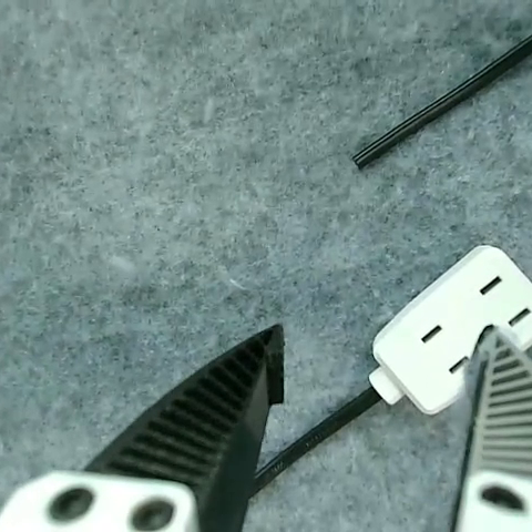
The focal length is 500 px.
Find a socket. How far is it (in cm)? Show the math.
Pixel: (456, 326)
Opposite edges: (381, 397), (527, 277)
Apparent span = sqrt((527 - 381)^2 + (397 - 277)^2) = 189 px
True span: about 5.5 cm
Depth = focal length * true span / apparent span = 500 * 5.5 / 189 = 14.6 cm
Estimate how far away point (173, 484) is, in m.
0.08
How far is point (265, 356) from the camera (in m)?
0.12
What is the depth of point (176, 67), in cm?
17.3
